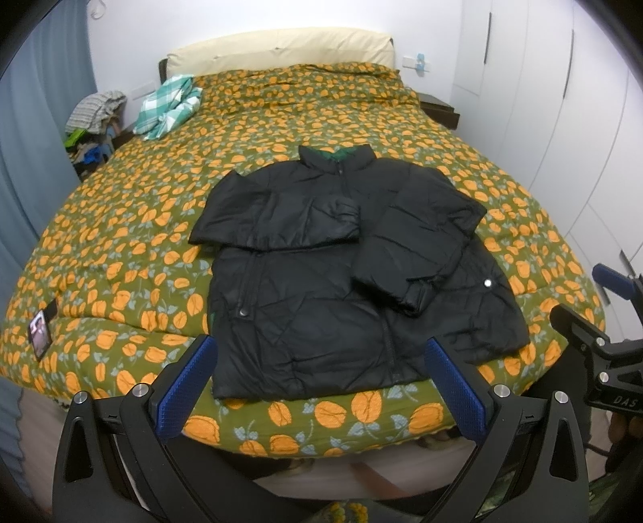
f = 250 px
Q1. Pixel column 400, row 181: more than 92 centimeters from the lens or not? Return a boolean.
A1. false

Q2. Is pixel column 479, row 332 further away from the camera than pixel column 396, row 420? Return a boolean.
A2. true

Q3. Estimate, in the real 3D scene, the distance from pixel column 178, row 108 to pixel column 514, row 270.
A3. roughly 176.6 centimeters

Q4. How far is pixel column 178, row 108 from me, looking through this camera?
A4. I'd say 111.0 centimeters.

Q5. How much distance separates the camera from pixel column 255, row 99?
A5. Close to 116.4 centimeters.

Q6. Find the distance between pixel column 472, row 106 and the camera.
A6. Around 143.6 centimeters.

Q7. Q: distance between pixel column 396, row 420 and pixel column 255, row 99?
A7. Roughly 154.6 centimeters in a straight line.

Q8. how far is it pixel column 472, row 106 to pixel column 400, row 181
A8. Straight line: 176.1 centimeters.

